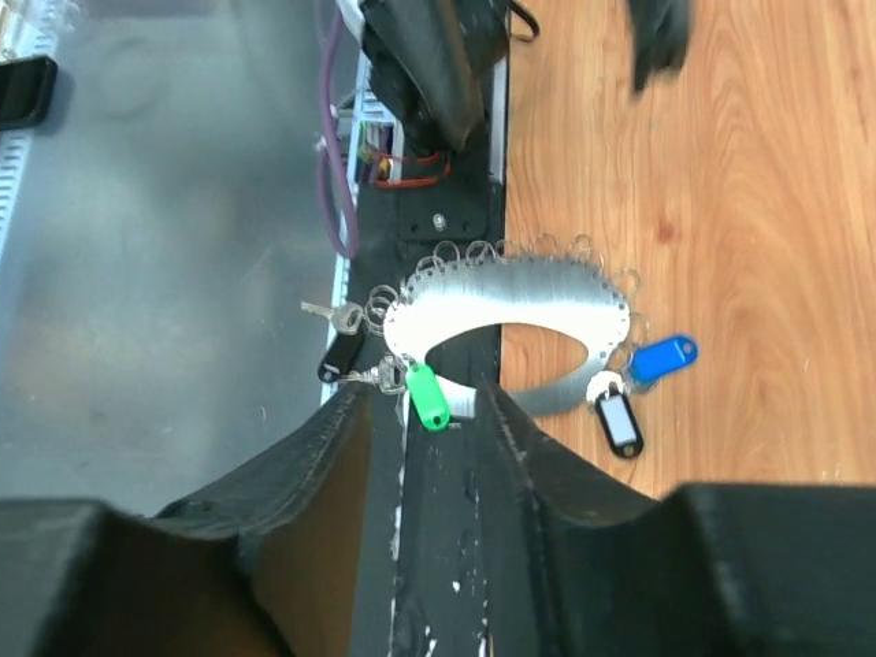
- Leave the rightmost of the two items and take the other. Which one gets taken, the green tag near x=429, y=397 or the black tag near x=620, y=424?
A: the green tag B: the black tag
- A: the green tag
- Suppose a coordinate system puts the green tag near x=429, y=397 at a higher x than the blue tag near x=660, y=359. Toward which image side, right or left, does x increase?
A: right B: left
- B: left
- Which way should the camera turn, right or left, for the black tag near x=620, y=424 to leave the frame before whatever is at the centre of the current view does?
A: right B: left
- B: left
